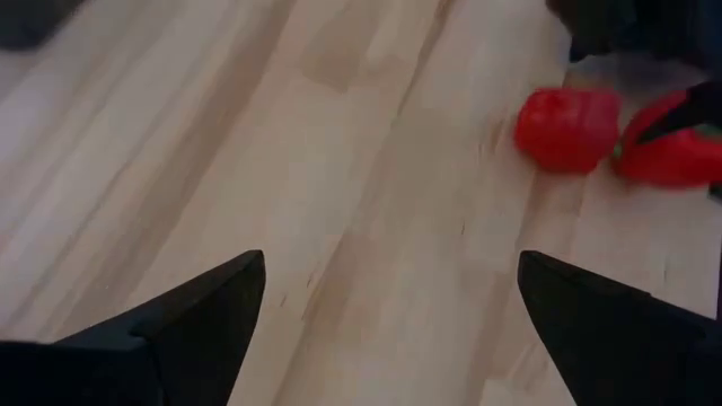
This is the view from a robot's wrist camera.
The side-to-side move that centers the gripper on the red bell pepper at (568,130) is 151 mm to the right.
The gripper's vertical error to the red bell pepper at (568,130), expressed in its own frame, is 14 mm up.
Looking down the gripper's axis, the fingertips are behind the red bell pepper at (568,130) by 196 mm.
